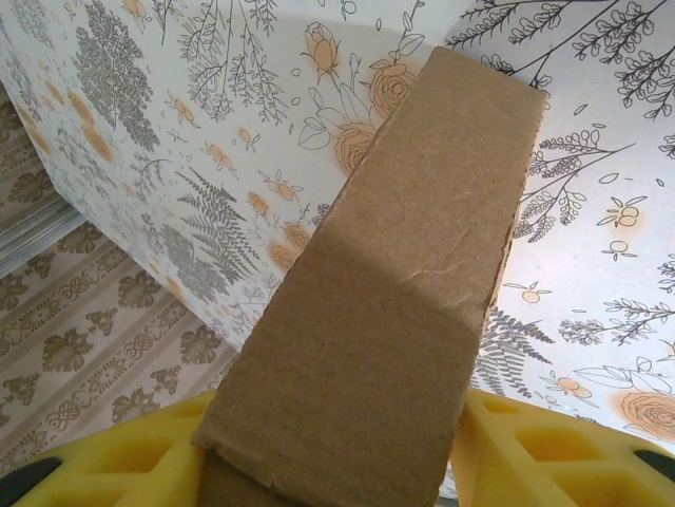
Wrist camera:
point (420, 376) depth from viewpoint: 7.5 cm
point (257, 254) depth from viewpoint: 35.4 cm
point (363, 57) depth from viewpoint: 16.8 cm
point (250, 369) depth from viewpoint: 7.1 cm
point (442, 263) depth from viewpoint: 8.8 cm
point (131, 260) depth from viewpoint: 71.6 cm
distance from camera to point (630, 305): 17.1 cm
